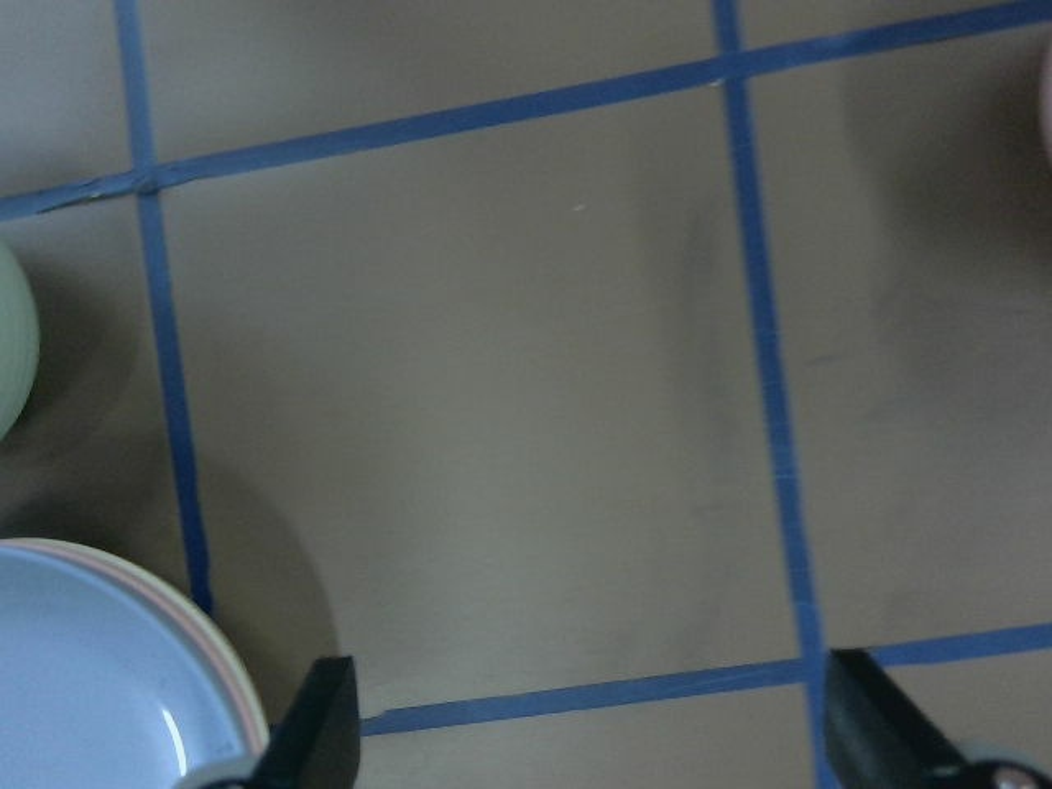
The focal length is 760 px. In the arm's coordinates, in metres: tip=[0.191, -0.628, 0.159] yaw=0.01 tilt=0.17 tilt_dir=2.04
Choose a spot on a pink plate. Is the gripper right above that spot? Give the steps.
Pink plate: pixel (232, 681)
Spot straight below the gripper: (588, 550)
Error right in the picture ≈ -0.137 m
Error up in the picture ≈ -0.046 m
Picture right, in the arm's axes = (cos(yaw), sin(yaw)) = (cos(0.01), sin(0.01)) = (1.000, 0.010)
Picture up, in the arm's axes = (-sin(yaw), cos(yaw)) = (-0.010, 1.000)
Move = error right * picture right + error up * picture up = -0.137 * (1.000, 0.010) + (-0.046) * (-0.010, 1.000) = (-0.137, -0.047) m
Target = tip + move = (0.191, -0.628) + (-0.137, -0.047) = (0.054, -0.675) m
Distance to move = sqrt((-0.137)^2 + (-0.047)^2) = 0.145 m
Lined up (within 0.02 m)? 0.145 >= 0.02, so no
